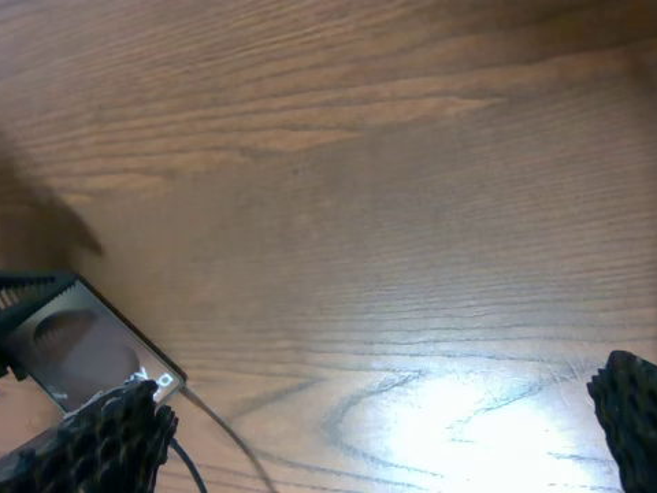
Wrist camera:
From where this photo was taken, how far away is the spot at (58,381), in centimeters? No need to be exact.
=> About 39 cm.
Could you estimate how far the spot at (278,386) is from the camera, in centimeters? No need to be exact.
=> About 37 cm.
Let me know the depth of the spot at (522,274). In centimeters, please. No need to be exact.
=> About 29 cm.
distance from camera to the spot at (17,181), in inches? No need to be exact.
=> About 19 in.
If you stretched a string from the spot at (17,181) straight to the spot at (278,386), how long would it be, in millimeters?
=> About 348 mm.
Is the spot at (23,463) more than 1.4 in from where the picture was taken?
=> Yes.
